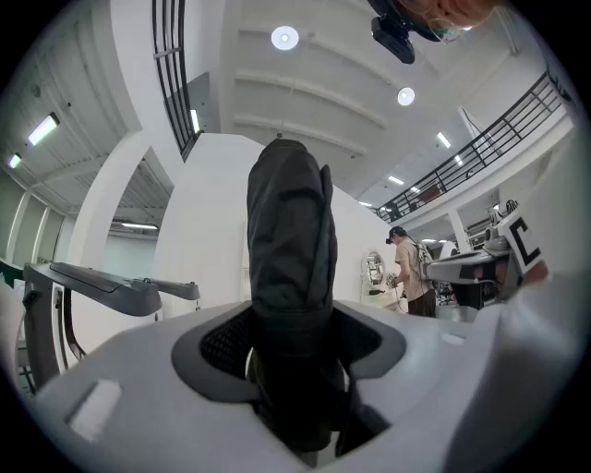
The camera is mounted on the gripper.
please estimate depth for point 367,236
A rough figure will do.
=> About 2.3 m from the camera.
Can you tell how far point 201,162 is from the camera? A rough figure will do.
=> Looks like 1.9 m.
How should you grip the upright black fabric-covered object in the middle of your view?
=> Gently around its middle, without snagging the fabric.
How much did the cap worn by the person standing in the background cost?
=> Can't tell from a photo.
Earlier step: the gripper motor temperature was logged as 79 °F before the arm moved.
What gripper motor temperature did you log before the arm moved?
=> The gripper motor temperature I logged was 79 °F.
In this picture, how far from the camera is point 213,173? A rough figure will do.
=> Depth: 1.8 m.
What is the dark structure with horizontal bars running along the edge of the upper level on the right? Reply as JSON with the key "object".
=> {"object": "railing"}
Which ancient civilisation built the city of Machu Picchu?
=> Machu Picchu was built by the Inca, in the 15th century.
